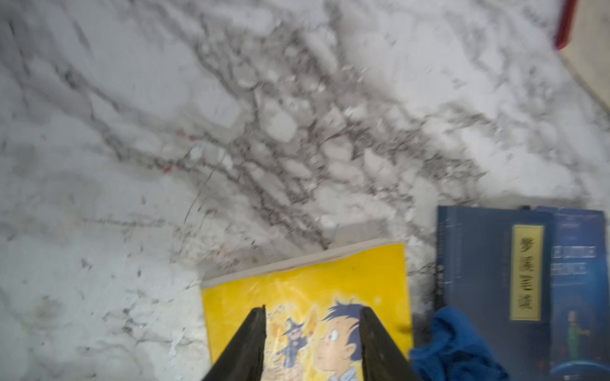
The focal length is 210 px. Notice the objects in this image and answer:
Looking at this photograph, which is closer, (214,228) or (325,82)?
(214,228)

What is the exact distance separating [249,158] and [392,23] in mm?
176

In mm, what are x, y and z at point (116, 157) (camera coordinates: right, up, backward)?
(-112, 18, -128)

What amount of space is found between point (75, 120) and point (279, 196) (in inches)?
4.85

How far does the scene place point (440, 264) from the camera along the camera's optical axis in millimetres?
200

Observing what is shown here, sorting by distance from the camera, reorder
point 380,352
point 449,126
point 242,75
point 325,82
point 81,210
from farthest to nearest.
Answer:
point 449,126, point 325,82, point 242,75, point 81,210, point 380,352

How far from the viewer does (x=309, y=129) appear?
168 mm

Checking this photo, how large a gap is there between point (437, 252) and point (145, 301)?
23.5cm

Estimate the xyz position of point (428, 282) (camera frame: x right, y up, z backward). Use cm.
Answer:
(11.6, -8.2, -20.1)

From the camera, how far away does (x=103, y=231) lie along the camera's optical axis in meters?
0.12

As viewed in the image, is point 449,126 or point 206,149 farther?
point 449,126

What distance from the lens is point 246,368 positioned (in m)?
0.07

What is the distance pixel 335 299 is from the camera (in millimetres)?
149

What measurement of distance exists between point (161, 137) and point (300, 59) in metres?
0.11

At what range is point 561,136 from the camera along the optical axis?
0.924 ft

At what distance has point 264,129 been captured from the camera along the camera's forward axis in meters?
0.16

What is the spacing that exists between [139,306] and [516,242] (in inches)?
12.82

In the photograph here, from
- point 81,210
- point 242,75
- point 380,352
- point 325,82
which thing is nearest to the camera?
point 380,352

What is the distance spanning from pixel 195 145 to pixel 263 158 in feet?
0.14

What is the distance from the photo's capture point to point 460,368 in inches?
5.82

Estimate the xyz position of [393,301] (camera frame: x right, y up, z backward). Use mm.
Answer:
(67, -80, -162)

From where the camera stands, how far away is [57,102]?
121 mm

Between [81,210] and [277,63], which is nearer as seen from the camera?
[81,210]
